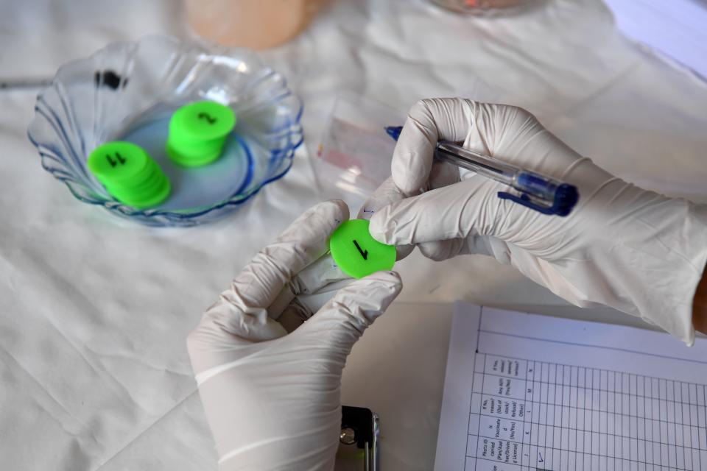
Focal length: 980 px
### How big is the blue pen cap along its longest side, in mm? Format: JSON
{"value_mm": 49}

### What's the overall length of the blue pen @ (509, 176), in mm? Format: JSON
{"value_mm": 130}

